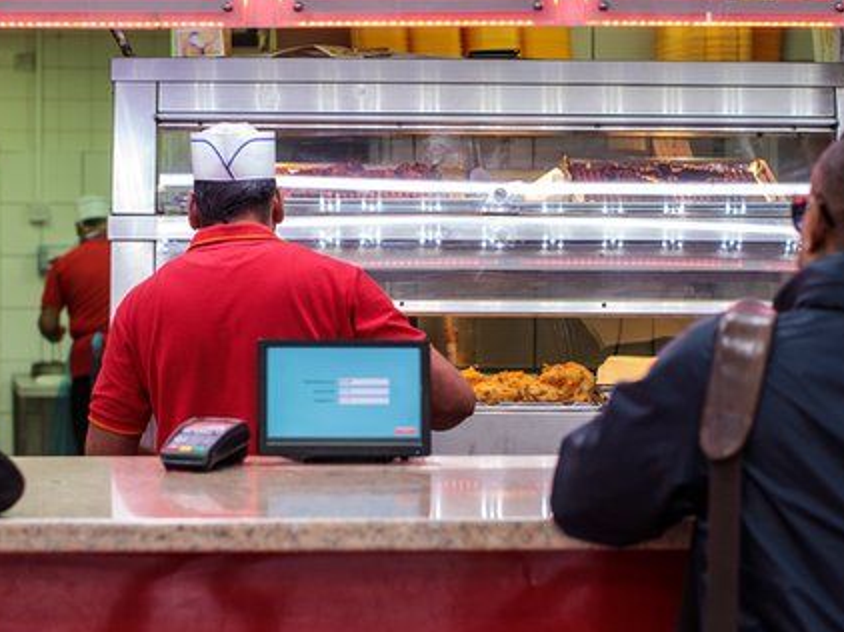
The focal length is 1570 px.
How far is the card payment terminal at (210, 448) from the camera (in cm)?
257.2
